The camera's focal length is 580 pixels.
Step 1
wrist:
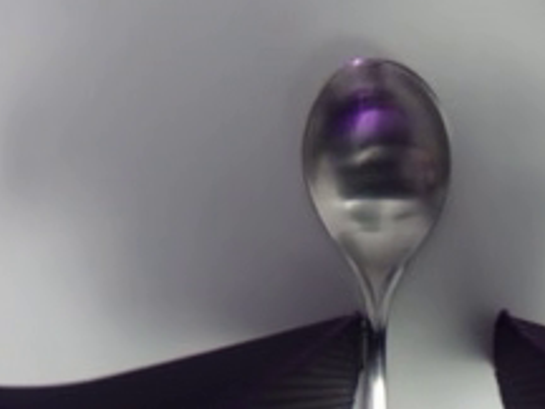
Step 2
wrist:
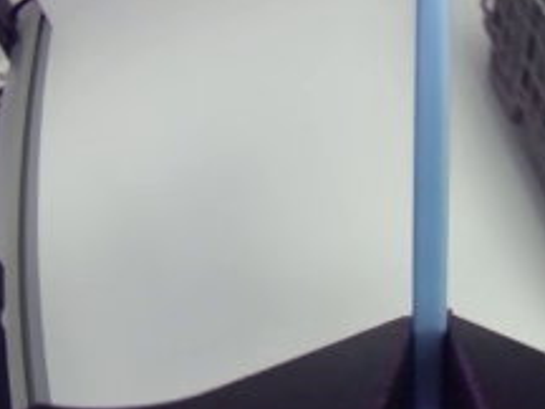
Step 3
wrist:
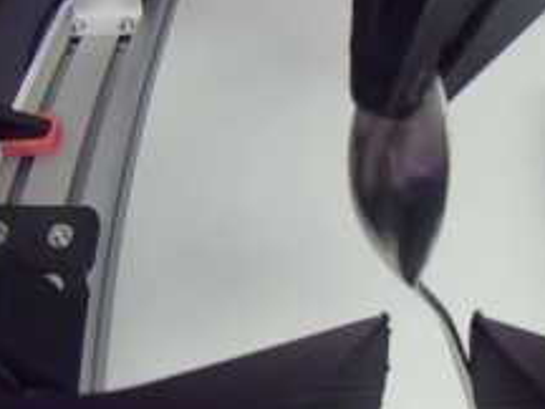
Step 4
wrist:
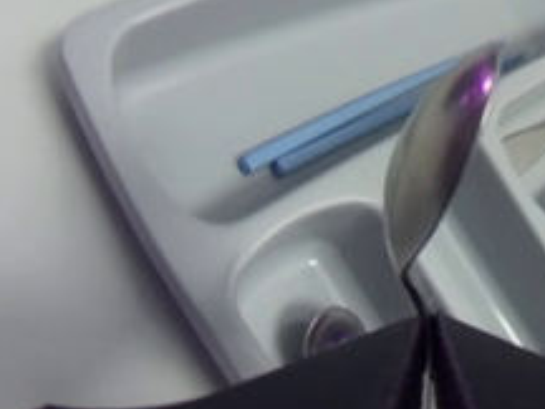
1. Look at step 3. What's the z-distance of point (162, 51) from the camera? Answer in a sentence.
By my estimate, point (162, 51) is 17.6in from the camera.
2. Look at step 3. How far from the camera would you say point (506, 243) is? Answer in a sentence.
The estimated depth of point (506, 243) from the camera is 13.2in.
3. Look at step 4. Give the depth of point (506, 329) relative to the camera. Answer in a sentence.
Measured from the camera, point (506, 329) is 8.5in away.
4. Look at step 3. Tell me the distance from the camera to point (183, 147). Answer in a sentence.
The range from the camera to point (183, 147) is 15.2in.
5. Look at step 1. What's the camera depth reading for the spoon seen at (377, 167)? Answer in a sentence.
The spoon seen at (377, 167) is at a depth of 4.0in.
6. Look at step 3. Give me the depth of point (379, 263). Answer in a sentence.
The estimated depth of point (379, 263) from the camera is 13.0in.
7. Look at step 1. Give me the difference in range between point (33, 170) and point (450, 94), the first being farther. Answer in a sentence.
From the viewpoint, point (33, 170) is farther than point (450, 94) by approximately 1.1in.
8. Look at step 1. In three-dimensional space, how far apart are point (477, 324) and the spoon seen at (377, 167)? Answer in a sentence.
Measured point to point, point (477, 324) and the spoon seen at (377, 167) are 1.5in apart.
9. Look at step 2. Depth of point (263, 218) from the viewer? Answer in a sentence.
Seen from the camera, point (263, 218) lies at a depth of 13.0in.
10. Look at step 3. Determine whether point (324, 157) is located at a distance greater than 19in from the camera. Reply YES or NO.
NO.
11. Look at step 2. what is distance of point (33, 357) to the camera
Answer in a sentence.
Relative to the camera, point (33, 357) sits at a depth of 11.8in.
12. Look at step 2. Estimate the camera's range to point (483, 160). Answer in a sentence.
The camera sees point (483, 160) at a depth of 12.5in.
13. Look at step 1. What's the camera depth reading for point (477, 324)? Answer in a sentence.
The distance from the camera to point (477, 324) is 4.3in.
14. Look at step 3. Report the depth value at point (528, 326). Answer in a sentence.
The scene depth at point (528, 326) is 11.9in.
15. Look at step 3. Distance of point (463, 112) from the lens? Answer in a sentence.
The scene depth at point (463, 112) is 16.0in.
